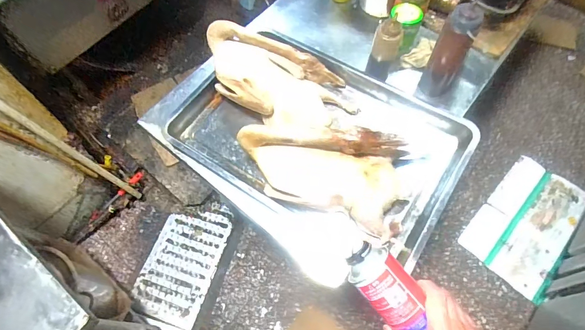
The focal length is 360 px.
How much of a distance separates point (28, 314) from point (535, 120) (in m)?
2.049

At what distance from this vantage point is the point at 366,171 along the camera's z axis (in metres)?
0.682

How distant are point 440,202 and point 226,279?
991 millimetres

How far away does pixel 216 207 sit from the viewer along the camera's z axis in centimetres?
157.1

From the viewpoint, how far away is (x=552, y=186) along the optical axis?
5.029 feet

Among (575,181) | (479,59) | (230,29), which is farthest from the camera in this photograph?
(575,181)

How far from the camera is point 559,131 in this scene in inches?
66.89

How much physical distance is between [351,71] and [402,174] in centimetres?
27.3

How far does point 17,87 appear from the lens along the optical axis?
104.1 cm

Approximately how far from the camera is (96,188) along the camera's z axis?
144.6 cm

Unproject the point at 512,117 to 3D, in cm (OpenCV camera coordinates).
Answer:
(106.7, -22.8, 174.2)

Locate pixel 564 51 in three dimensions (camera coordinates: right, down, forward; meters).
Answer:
(1.485, -0.618, 1.961)

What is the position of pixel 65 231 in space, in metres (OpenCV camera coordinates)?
(-0.882, 0.259, 1.397)

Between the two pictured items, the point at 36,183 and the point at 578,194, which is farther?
the point at 578,194

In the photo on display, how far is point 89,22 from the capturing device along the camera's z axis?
1514 mm

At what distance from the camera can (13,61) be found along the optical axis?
143.5 cm

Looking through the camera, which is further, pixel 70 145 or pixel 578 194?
pixel 578 194

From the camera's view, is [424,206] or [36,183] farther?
[36,183]

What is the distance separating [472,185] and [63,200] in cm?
168.0

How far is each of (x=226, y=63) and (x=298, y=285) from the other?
0.943 m

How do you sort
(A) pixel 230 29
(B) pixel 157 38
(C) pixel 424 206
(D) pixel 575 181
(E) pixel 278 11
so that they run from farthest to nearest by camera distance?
1. (B) pixel 157 38
2. (D) pixel 575 181
3. (E) pixel 278 11
4. (A) pixel 230 29
5. (C) pixel 424 206

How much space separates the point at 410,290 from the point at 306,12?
2.780 feet

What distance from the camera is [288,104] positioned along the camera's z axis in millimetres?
800
